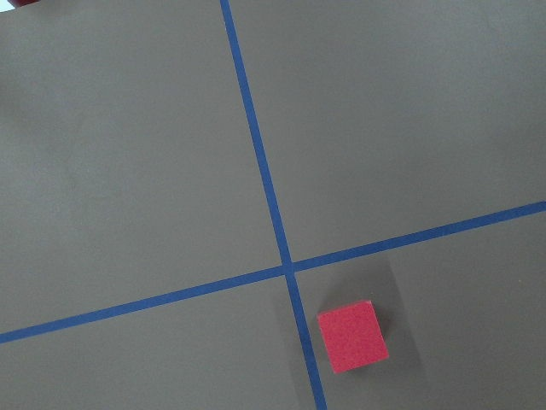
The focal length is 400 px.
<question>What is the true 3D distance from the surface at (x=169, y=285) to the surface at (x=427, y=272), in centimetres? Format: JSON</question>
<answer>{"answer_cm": 26.6}</answer>
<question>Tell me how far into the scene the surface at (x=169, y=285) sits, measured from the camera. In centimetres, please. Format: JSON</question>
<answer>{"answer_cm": 41.8}</answer>
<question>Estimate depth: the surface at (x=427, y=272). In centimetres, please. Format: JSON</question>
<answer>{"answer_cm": 39.6}</answer>
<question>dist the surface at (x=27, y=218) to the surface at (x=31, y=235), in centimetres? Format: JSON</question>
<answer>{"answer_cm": 2.1}</answer>
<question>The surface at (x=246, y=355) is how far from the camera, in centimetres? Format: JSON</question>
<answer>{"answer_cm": 39.8}</answer>
